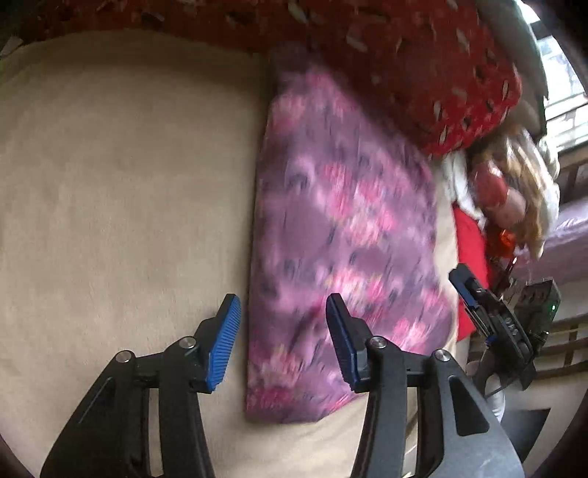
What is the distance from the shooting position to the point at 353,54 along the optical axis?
0.781ft

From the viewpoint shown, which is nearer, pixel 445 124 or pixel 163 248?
pixel 163 248

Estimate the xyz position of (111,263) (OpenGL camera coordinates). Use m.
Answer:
(-0.116, -0.015, -0.117)

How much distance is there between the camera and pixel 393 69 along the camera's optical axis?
25.0 cm

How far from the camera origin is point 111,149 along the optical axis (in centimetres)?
12.1

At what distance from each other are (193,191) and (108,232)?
0.069 metres

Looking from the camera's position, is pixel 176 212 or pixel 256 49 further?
pixel 256 49

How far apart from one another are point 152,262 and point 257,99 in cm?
17.0

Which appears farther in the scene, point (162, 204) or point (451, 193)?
point (451, 193)

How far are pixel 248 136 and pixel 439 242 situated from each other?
30.5 cm

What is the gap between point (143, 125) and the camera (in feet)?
0.437

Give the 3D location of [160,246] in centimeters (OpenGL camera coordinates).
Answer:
(-8.4, -0.3, -13.5)

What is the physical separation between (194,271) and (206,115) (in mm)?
126

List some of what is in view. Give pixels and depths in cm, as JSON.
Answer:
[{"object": "beige blanket", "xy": [121, 191], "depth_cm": 12.5}]

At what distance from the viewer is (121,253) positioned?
0.122m

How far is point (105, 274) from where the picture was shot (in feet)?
0.375

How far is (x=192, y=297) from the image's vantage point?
0.142 meters

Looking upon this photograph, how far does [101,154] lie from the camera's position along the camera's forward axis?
0.117 m
